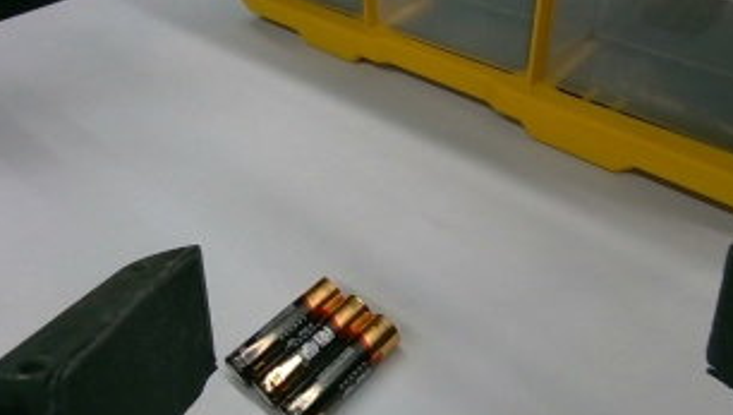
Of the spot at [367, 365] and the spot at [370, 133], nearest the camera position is the spot at [367, 365].
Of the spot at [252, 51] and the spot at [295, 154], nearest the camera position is the spot at [295, 154].
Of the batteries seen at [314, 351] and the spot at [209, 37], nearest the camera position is the batteries seen at [314, 351].
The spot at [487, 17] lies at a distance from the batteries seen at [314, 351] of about 198 mm.
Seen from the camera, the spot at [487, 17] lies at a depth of 280 mm.
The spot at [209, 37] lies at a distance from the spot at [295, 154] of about 179 mm.
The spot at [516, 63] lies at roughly 280 mm from the camera.
